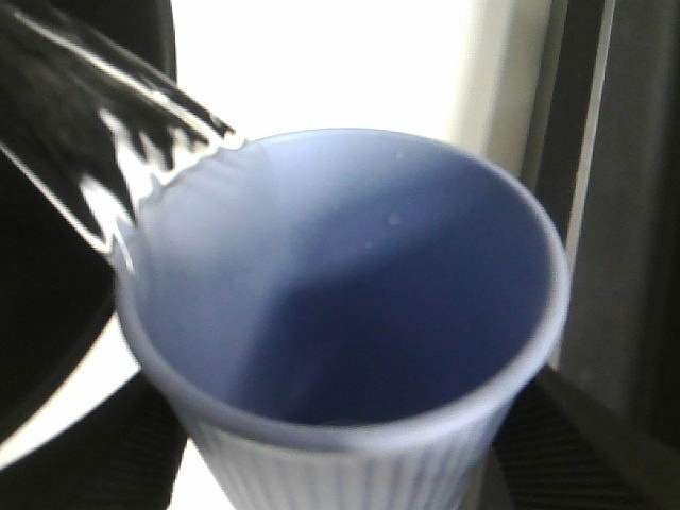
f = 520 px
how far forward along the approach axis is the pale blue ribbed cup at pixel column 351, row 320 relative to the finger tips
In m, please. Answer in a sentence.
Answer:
For the fingertips to be even with the pale blue ribbed cup at pixel column 351, row 320, the arm must advance 0.030 m.
